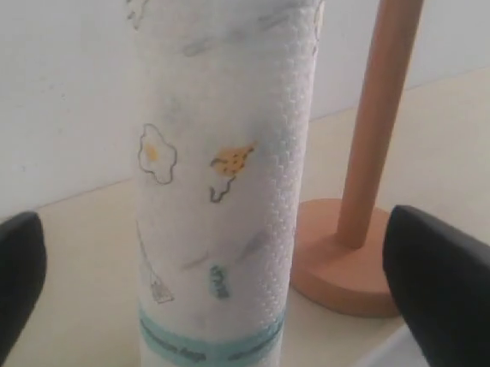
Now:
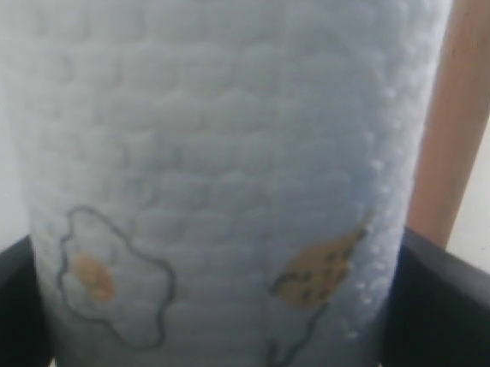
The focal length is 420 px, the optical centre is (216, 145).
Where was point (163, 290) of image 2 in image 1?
[171, 160]
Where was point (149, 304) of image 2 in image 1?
[166, 166]
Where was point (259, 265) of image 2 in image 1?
[207, 152]
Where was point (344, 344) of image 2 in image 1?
on the gripper
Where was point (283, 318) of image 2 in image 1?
[217, 175]
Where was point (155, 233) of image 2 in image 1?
[168, 138]
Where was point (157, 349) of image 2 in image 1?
[169, 186]
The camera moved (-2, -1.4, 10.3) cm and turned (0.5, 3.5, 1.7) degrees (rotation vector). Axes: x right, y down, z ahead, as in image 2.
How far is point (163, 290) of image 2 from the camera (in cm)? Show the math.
Match in image 1: (171, 160)
Lens distortion: small
With the camera's turn undone = (171, 160) rotated by (-0.5, -3.5, -1.7) degrees = (145, 166)
Disparity in y = 166 - 290 = -124 px
Pixels from centre = 166 - 145 = 21 px
Depth = (focal length * move down - pixels from centre * move ahead) / disparity = (420 * (-1.4) - 21 * 10.3) / (-124) = (-588 - 216.3) / (-124) = -804.3 / (-124) = 6.5 cm
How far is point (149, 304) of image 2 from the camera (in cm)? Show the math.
Match in image 1: (166, 166)
Lens distortion: small
With the camera's turn undone = (166, 166) rotated by (-0.5, -3.5, -1.7) degrees = (140, 172)
Disparity in y = 172 - 304 = -132 px
Pixels from centre = 172 - 145 = 27 px
Depth = (focal length * move down - pixels from centre * move ahead) / disparity = (420 * (-1.4) - 27 * 10.3) / (-132) = (-588 - 278.1) / (-132) = -866.1 / (-132) = 6.6 cm
